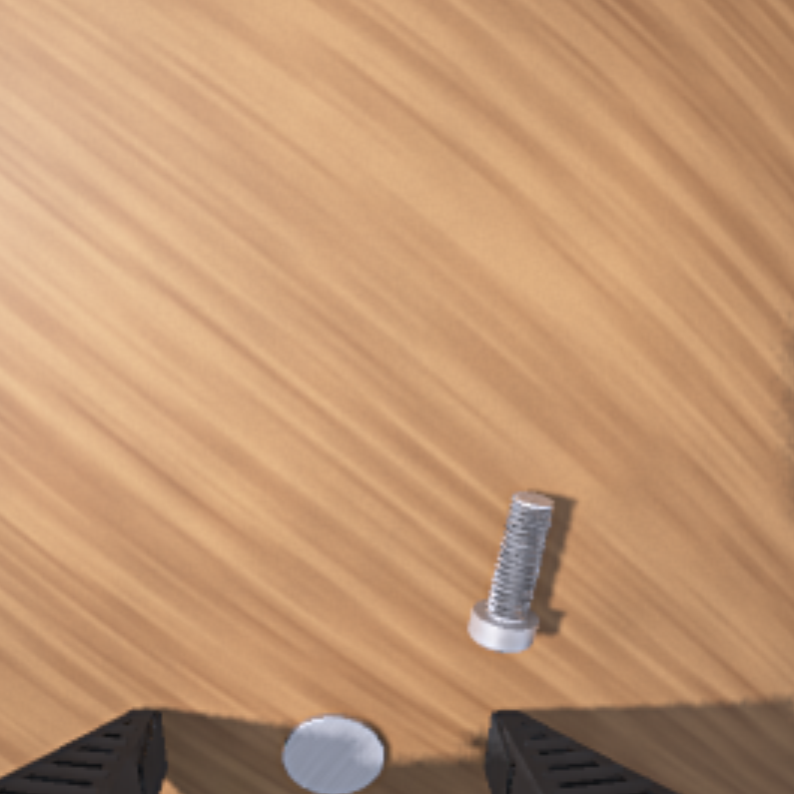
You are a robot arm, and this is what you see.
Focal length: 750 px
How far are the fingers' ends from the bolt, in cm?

5.3 cm

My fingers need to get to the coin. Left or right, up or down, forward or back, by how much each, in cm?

0.2 cm right, 0.2 cm down, 0.1 cm back

